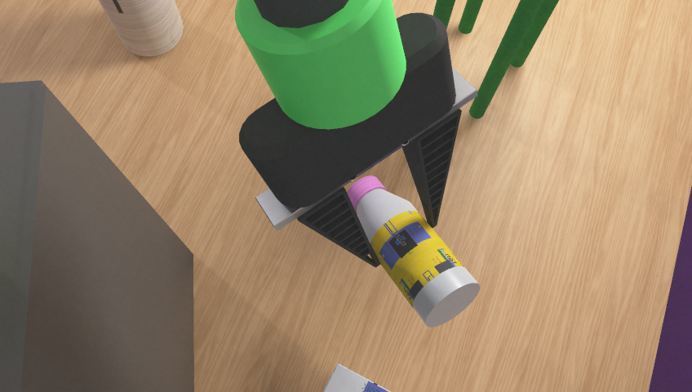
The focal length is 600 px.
Input: At what distance from the camera does the bottle at pixel (413, 253) appear?
1) 118.3 centimetres
2) 24.0 centimetres
3) 40.9 centimetres
4) 69.5 centimetres
Output: 3
Input: Which one is more distant from the lens: the spot at pixel (436, 203) or the spot at pixel (501, 56)?
1) the spot at pixel (501, 56)
2) the spot at pixel (436, 203)
Output: 1
Input: Please tell me whether the spot at pixel (115, 231) or the spot at pixel (630, 100) is farther from the camera.
1) the spot at pixel (115, 231)
2) the spot at pixel (630, 100)
Output: 2
Input: Work out how far the spot at pixel (488, 149) is from the bottle at pixel (413, 253).
1) 26.6 centimetres
2) 14.3 centimetres
3) 49.4 centimetres
Output: 1
Input: Quick one: depth of the spot at pixel (488, 149)?
1) 30.1 centimetres
2) 63.7 centimetres
Output: 2
Input: What is the distance between the camera and the spot at pixel (516, 62)?
1) 40.2 centimetres
2) 109.4 centimetres
3) 66.3 centimetres
Output: 3
Input: Looking at this photo, what's the depth of the spot at pixel (387, 289)?
1) 13.6 centimetres
2) 58.5 centimetres
3) 28.2 centimetres
Output: 2
